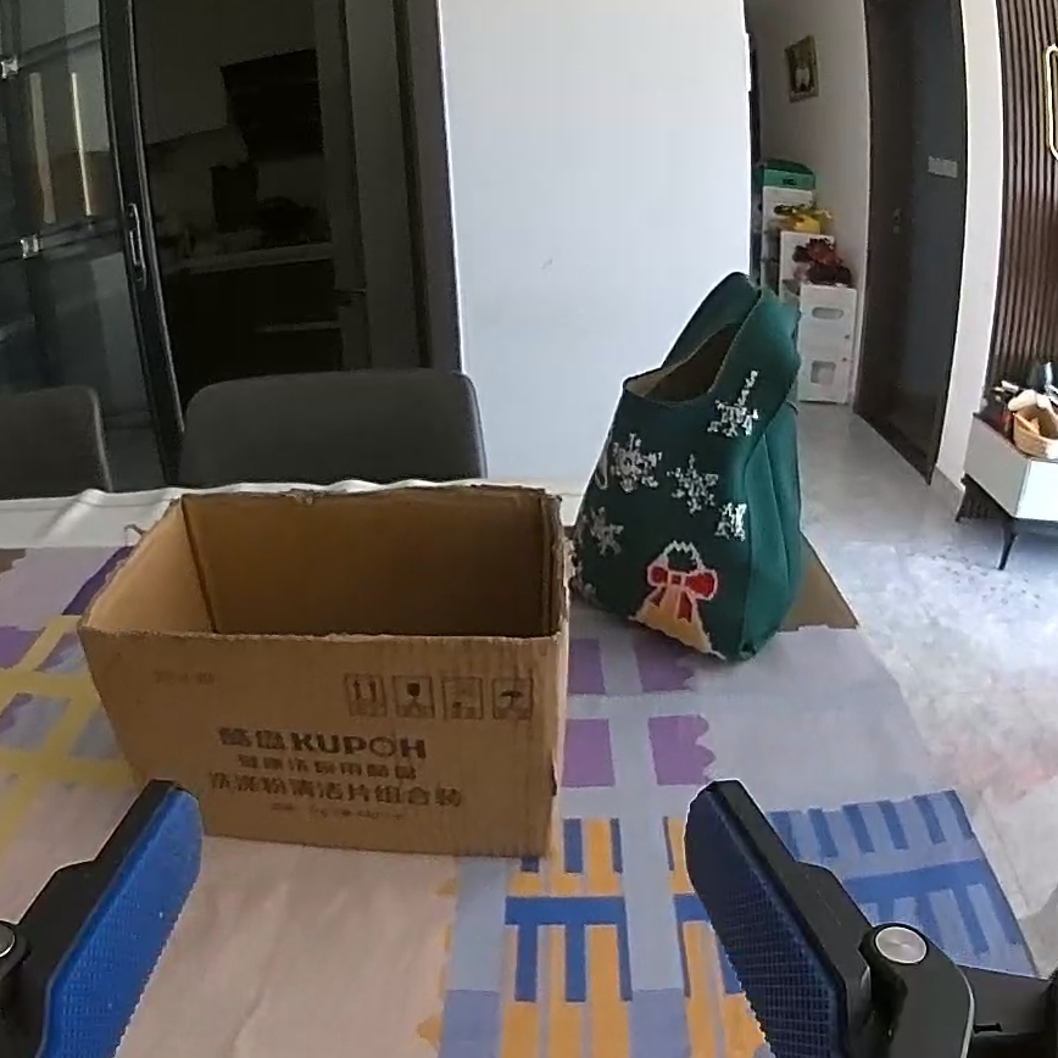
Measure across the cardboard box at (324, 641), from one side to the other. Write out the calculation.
Real span ≈ 20.4 cm
Opposite edges: (324, 490), (324, 844)
Span in the image = 844 − 490 = 354 px
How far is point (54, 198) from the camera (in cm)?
152.4
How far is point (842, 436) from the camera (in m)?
2.956
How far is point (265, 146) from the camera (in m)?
3.177
